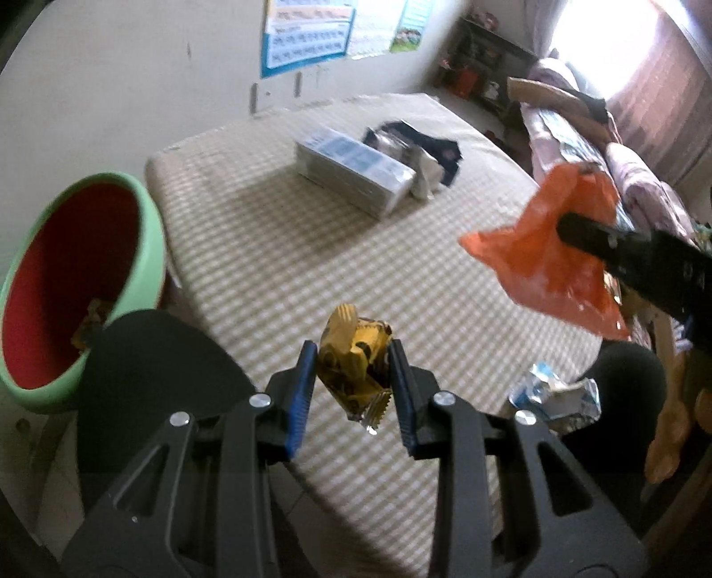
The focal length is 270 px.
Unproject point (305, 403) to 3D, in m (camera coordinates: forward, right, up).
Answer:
(0.086, -0.017, -0.042)

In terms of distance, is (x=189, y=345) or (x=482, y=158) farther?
(x=482, y=158)

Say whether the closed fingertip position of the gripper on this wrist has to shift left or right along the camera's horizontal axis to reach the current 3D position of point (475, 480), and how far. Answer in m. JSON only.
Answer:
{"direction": "right", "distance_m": 0.028}

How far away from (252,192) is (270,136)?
0.342 ft

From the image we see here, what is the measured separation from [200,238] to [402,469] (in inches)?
9.49

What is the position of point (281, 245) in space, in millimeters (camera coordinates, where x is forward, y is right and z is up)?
(223, -61, 29)

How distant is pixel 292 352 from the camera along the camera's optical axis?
0.600ft

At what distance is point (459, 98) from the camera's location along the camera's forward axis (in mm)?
1830

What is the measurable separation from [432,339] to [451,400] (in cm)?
13.9

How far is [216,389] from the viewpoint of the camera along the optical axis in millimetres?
123

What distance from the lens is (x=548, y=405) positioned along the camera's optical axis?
0.568ft

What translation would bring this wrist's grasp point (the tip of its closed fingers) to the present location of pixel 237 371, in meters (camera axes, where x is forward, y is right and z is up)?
(0.011, -0.067, -0.018)

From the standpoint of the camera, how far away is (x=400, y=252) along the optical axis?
0.247m

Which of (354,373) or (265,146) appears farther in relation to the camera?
(265,146)

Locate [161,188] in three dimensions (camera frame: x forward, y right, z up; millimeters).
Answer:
(227, -205, 97)

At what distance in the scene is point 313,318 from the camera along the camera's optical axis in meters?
0.199

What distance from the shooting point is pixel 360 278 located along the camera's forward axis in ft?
0.736

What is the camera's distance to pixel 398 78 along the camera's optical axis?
1.203 m

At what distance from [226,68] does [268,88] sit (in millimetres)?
166

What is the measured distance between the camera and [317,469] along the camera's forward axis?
14.6 cm

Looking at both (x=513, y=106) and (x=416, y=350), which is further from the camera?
(x=513, y=106)

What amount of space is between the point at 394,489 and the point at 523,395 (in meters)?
0.136

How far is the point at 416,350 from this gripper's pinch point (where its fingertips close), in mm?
90

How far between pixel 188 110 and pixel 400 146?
45.0 centimetres

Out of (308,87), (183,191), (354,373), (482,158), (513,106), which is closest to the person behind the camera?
(354,373)

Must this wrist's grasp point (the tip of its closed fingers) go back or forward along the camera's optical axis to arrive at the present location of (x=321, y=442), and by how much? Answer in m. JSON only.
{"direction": "forward", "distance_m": 0.026}

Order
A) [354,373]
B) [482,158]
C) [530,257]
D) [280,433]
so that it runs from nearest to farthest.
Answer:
1. [280,433]
2. [354,373]
3. [530,257]
4. [482,158]
